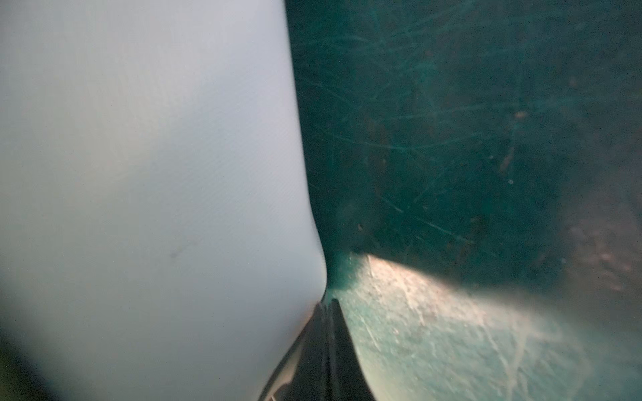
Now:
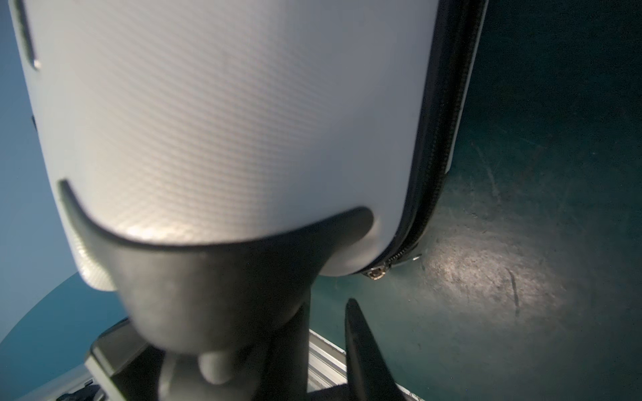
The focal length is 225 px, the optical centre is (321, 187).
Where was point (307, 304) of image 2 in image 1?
moved
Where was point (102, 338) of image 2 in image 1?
moved
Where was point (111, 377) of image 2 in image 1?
out of view
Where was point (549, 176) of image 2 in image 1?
[490, 290]
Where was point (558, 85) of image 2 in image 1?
[469, 120]
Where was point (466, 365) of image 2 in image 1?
out of view
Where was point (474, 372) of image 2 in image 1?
out of view
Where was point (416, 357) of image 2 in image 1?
out of view
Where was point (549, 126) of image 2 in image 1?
[469, 202]
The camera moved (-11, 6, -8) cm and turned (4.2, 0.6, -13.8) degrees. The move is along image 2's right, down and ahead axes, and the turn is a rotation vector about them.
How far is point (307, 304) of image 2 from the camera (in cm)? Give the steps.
In image 1: it moved, so can't triangulate
Depth by eye: about 8.9 cm
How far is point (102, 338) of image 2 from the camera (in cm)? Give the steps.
In image 1: it moved, so can't triangulate
Depth by eye: about 12.0 cm
